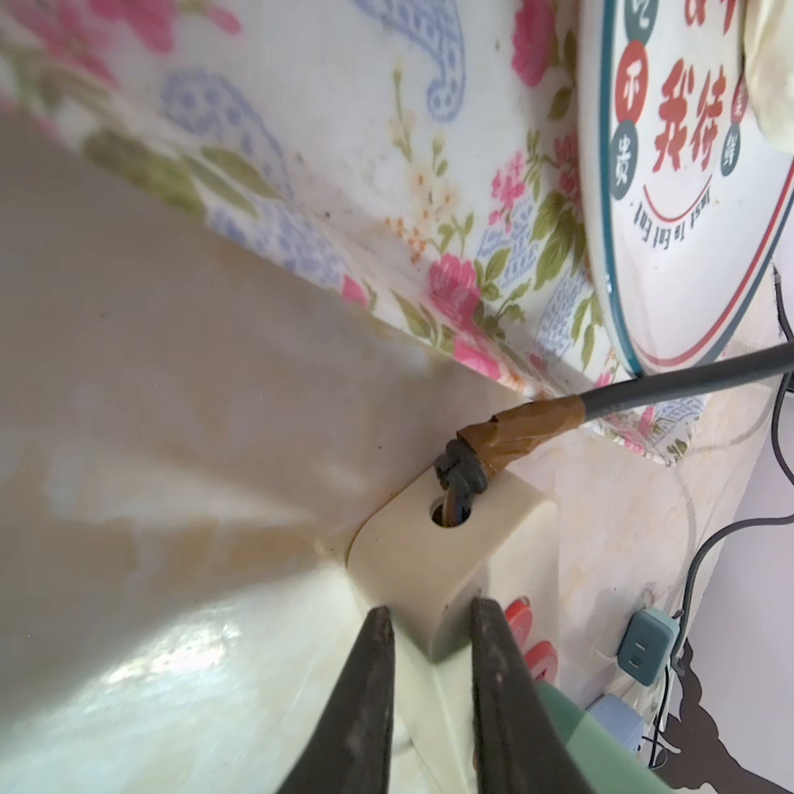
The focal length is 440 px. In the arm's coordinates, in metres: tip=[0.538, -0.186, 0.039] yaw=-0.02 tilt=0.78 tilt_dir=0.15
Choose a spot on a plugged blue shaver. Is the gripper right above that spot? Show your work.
Plugged blue shaver: at (648, 640)
Where the gripper would land: (425, 634)
Offset right in the image ~ 0.239 m
Offset up in the image ~ -0.200 m
Image right, in the arm's axes = (cos(yaw), sin(yaw)) = (cos(-0.02), sin(-0.02)) = (1.000, -0.020)
Image up, in the arm's axes = (-sin(yaw), cos(yaw)) = (0.020, 1.000)
Move = offset right * image right + offset up * image up = 0.239 * (1.000, -0.020) + (-0.200) * (0.020, 1.000) = (0.235, -0.205) m
Goal = tip + move = (0.538, -0.186) + (0.235, -0.205) = (0.773, -0.391) m
Distance to move = sqrt(0.235**2 + (-0.205)**2) = 0.312 m
Lined up (within 0.02 m)? 0.312 >= 0.02, so no
